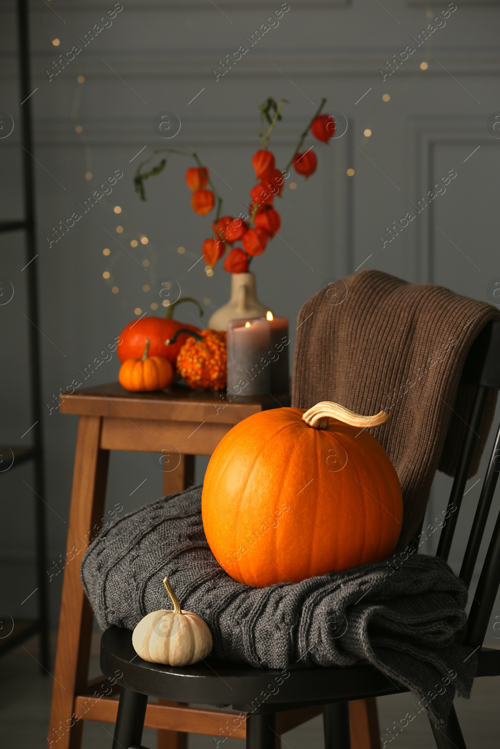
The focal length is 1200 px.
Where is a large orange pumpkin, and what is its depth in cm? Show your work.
Pixel: (301, 496)
Opposite edges: (203, 521), (393, 470)
Apparent size = √((393 − 203)² + (521 − 470)²) = 197 px
Actual size ≈ 21.8 cm
Distance from the camera = focal length × actual size ÷ apparent size = 1200 × 21.8 ÷ 197 = 132.8 cm
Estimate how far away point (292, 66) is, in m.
2.622
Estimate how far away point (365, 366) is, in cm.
158.7
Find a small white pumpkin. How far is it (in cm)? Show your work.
Pixel: (172, 635)
Opposite edges: (132, 632), (211, 639)
Apparent size = √((211 − 132)² + (639 − 632)²) = 79 px
Actual size ≈ 8.1 cm
Distance from the camera = focal length × actual size ÷ apparent size = 1200 × 8.1 ÷ 79 = 123.0 cm
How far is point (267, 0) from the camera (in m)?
2.620
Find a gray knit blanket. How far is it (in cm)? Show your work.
Pixel: (288, 613)
Opposite edges: (87, 553), (474, 654)
Apparent size = √((474 − 87)² + (654 − 553)²) = 400 px
Actual size ≈ 42.5 cm
Distance from the camera = focal length × actual size ÷ apparent size = 1200 × 42.5 ÷ 400 = 127.5 cm
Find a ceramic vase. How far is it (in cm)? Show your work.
Pixel: (239, 302)
Opposite edges: (217, 330), (254, 276)
Apparent size = √((254 − 217)² + (330 − 276)²) = 65 px
Actual size ≈ 10.8 cm
Distance from the camera = focal length × actual size ÷ apparent size = 1200 × 10.8 ÷ 65 = 199.4 cm
